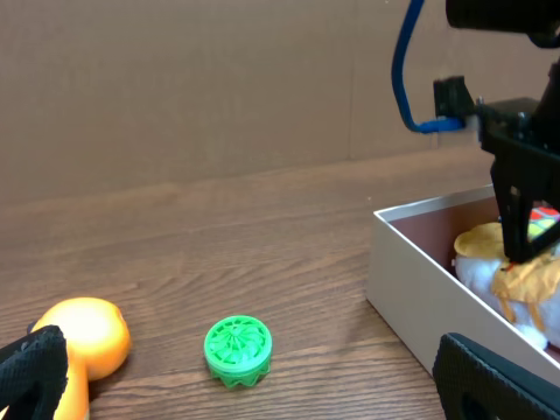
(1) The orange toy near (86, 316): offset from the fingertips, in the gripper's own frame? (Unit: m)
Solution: Left: 0.120 m, down: 0.116 m, forward: 0.139 m
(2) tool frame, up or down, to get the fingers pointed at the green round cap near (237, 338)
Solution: Down
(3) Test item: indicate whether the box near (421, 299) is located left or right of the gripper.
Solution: Right
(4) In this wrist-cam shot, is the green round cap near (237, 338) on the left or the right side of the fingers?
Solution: Left
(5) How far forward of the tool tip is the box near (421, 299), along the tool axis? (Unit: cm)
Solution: Approx. 13.9 cm
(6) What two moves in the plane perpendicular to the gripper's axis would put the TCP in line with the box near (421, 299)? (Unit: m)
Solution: Right: 0.118 m, down: 0.099 m
